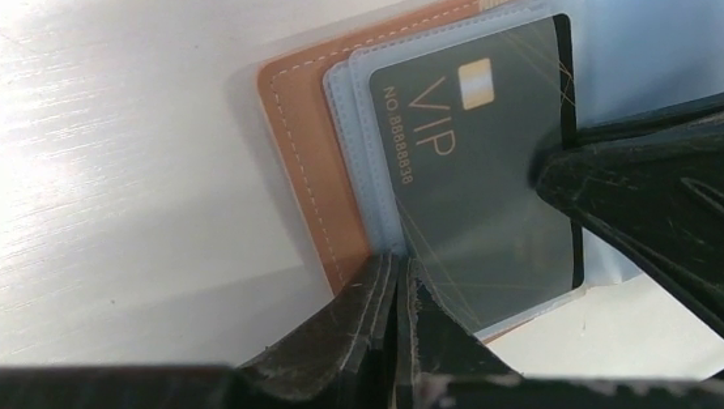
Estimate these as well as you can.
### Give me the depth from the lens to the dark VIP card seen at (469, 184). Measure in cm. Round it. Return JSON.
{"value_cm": 15}

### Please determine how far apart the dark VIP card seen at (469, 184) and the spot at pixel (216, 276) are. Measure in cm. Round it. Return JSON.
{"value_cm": 7}

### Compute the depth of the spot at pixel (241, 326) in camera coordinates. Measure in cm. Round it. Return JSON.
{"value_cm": 15}

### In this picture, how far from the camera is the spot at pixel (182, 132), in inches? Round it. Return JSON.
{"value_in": 5}

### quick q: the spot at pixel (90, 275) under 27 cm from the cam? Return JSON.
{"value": true}

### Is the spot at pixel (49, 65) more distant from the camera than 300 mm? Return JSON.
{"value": false}

